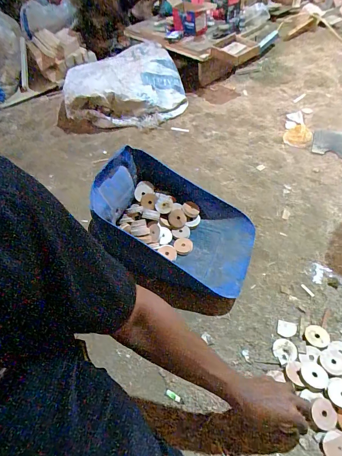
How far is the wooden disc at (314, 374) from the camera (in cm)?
59.4
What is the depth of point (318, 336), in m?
0.654
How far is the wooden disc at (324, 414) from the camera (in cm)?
55.1
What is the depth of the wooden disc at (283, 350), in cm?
64.5
